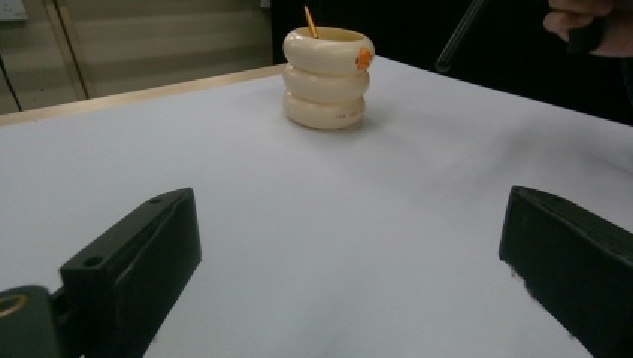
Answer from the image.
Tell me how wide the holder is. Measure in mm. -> Approximately 96 mm.
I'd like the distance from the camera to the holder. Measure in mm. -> It's about 345 mm away.
